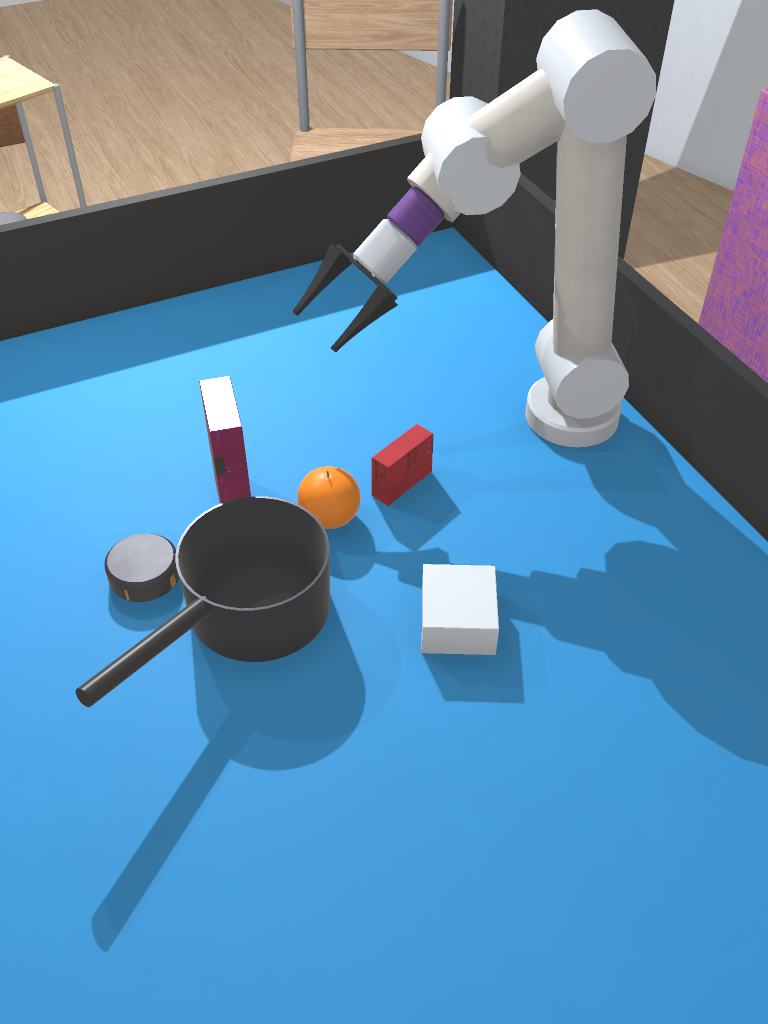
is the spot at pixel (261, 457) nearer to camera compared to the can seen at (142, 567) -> No
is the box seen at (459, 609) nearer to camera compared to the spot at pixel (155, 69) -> Yes
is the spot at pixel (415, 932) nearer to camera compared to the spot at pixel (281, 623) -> Yes
